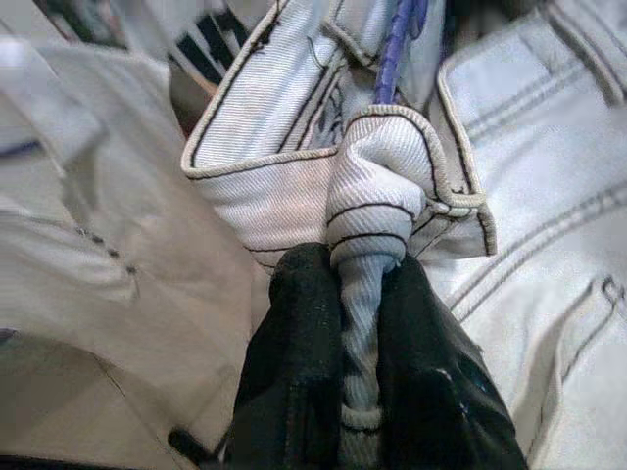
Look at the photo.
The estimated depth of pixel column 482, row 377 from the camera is 6 cm.
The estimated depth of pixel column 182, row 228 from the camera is 44 cm.
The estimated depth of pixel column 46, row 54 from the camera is 27 cm.
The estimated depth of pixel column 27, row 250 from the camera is 40 cm.
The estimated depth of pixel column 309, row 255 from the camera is 8 cm.
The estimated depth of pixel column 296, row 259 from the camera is 8 cm.
